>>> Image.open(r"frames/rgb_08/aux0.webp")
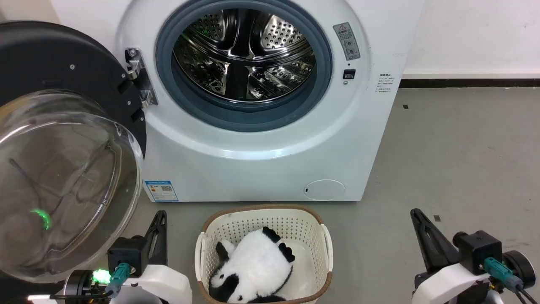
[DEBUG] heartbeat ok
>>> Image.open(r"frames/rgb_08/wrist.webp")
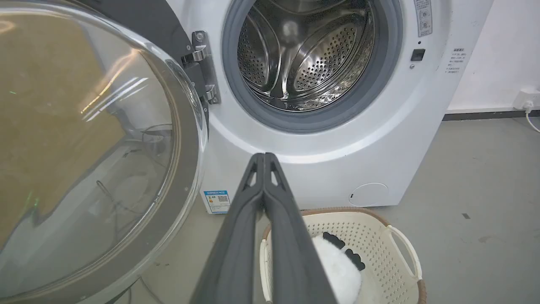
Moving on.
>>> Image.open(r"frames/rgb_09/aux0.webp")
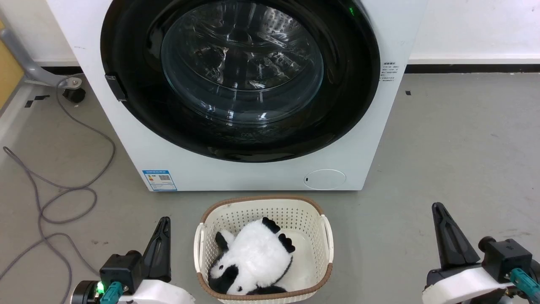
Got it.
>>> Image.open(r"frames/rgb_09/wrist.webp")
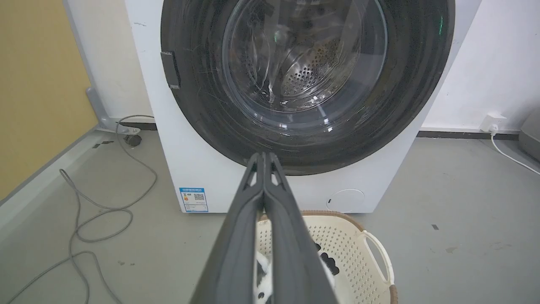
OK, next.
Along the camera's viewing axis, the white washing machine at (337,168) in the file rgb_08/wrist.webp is 545 mm out.
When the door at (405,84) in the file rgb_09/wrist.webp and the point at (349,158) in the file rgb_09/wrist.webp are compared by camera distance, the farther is the point at (349,158) in the file rgb_09/wrist.webp.
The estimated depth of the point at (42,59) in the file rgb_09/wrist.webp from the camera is 685 mm.
